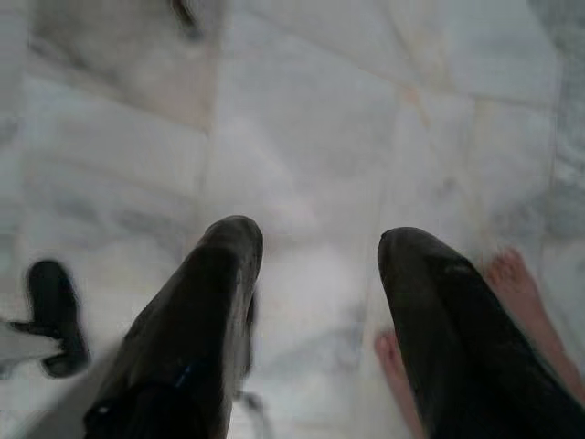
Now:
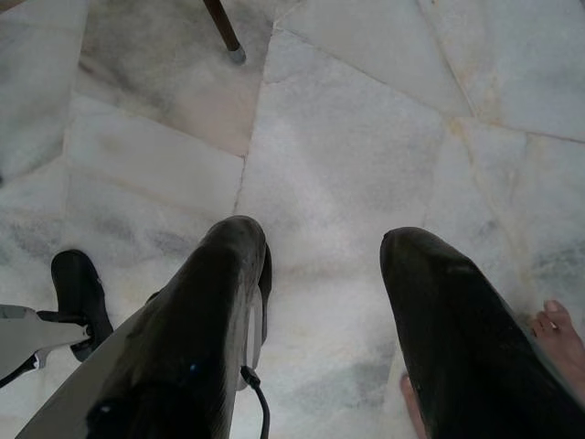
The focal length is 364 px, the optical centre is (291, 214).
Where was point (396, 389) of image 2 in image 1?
[370, 351]
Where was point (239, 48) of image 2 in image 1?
[194, 24]
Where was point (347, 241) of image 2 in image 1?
[313, 210]
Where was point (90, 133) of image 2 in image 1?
[46, 116]
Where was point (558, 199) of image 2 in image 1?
[508, 159]
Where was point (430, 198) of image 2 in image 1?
[390, 164]
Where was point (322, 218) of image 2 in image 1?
[287, 188]
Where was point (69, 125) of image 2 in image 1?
[22, 108]
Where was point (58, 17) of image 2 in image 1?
out of view
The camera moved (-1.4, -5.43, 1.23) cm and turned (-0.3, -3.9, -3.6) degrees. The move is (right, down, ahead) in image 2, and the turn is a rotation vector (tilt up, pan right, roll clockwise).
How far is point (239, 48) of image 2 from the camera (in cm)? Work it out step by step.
Match in image 1: (194, 24)
Lens distortion: small
With the camera's turn undone = (194, 24) rotated by (0.3, 3.9, 3.6) degrees = (232, 19)
Disparity in y = 19 − 48 = -29 px
Pixels from centre = 19 − 214 = -195 px
Depth = (focal length × move down − pixels from centre × move ahead) ÷ disparity = (364 × (-5.43) − (-195) × 1.23) ÷ (-29) = (-1976.52 − (-239.85)) ÷ (-29) = -1736.67 ÷ (-29) = 59.9 cm
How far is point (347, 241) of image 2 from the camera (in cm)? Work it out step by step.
Match in image 1: (313, 210)
Lens distortion: small
With the camera's turn undone = (313, 210) rotated by (0.3, 3.9, 3.6) degrees = (338, 210)
Disparity in y = 210 − 241 = -31 px
Pixels from centre = 210 − 214 = -4 px
Depth = (focal length × move down − pixels from centre × move ahead) ÷ disparity = (364 × (-5.43) − (-4) × 1.23) ÷ (-31) = (-1976.52 − (-4.92)) ÷ (-31) = -1971.6 ÷ (-31) = 63.6 cm
